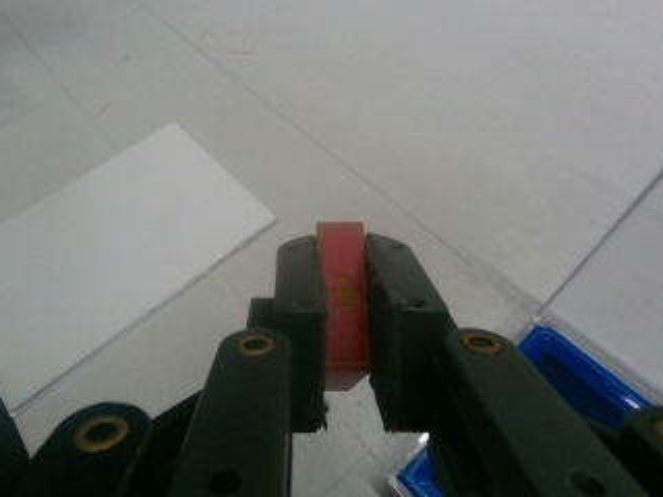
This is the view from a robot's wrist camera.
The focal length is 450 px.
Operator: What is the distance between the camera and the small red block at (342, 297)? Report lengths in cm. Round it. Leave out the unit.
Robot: 10
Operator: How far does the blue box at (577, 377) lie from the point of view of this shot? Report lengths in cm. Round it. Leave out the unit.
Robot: 17
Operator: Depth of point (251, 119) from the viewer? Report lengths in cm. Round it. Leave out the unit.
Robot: 27
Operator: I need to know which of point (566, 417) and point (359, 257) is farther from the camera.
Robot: point (359, 257)
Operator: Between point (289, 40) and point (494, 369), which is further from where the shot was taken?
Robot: point (289, 40)
